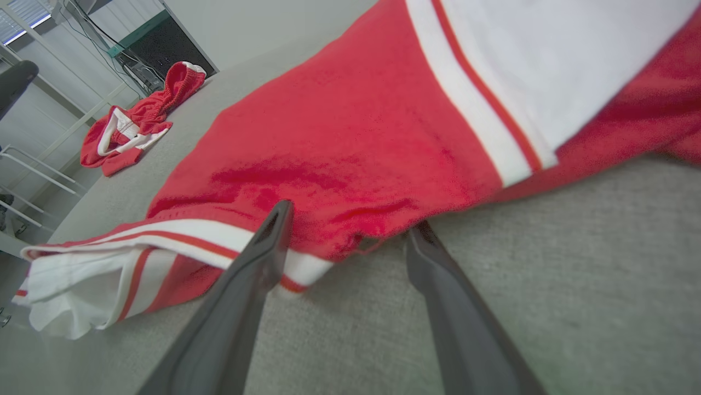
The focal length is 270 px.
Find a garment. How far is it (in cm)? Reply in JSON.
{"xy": [132, 128], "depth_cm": 36.8}
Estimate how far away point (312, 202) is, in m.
0.12
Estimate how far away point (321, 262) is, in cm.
9.7
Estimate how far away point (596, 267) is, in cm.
7.6
